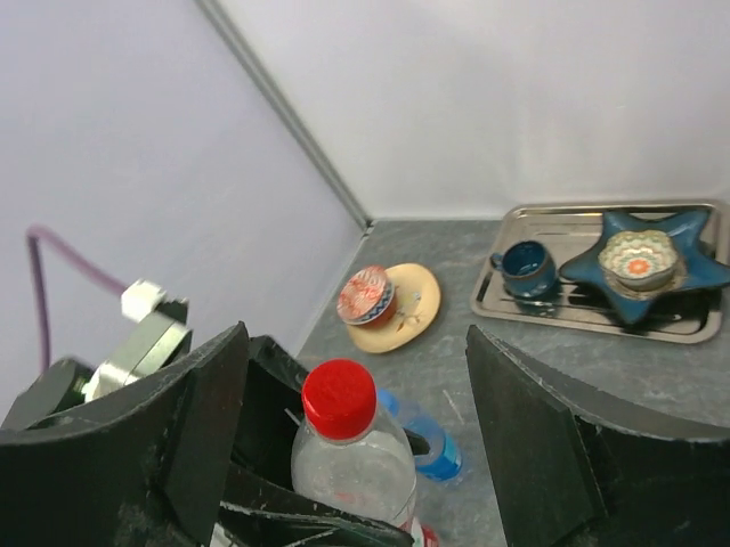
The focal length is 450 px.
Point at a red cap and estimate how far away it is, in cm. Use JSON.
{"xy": [338, 390], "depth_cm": 19.0}
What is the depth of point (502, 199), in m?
0.883
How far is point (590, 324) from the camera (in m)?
0.654
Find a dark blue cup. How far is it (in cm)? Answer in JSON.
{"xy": [528, 270], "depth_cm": 74.7}
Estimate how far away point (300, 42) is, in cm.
80.2
